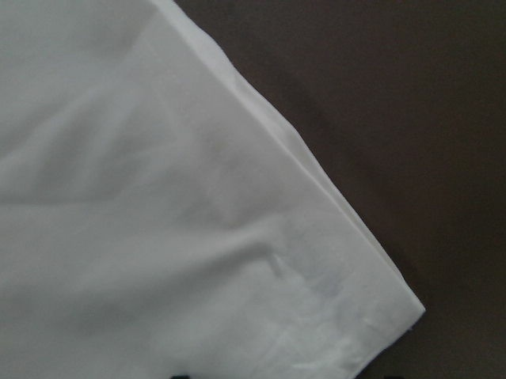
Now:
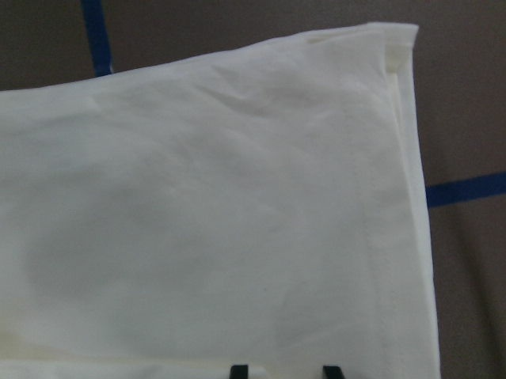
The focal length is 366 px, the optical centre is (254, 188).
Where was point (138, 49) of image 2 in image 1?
out of view
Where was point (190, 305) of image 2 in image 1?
out of view
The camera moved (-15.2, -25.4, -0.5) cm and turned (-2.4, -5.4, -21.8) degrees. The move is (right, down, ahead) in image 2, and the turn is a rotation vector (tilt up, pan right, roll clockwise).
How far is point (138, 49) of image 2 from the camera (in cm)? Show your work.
Same point in image 1: out of view, so can't triangulate
Estimated depth: about 18.1 cm
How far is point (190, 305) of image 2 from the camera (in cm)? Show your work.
Same point in image 1: out of view, so can't triangulate
Estimated depth: about 17.4 cm
